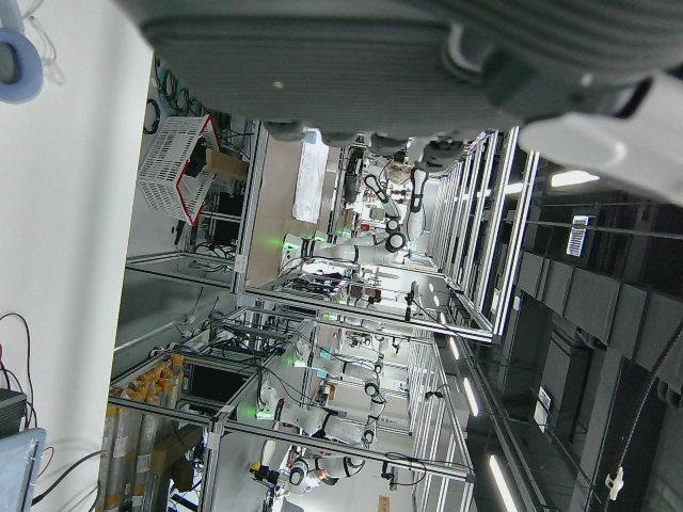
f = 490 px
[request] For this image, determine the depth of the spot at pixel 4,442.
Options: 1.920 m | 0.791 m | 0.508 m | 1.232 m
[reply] 0.791 m
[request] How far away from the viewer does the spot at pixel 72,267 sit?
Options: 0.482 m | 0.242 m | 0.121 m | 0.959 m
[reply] 0.959 m
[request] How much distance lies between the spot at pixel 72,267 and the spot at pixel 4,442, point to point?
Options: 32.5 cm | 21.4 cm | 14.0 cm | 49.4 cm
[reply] 32.5 cm
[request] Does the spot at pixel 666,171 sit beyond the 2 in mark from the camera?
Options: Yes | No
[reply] Yes
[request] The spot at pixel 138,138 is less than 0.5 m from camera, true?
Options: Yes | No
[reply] No
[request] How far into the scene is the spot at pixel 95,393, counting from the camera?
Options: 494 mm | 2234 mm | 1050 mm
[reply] 1050 mm
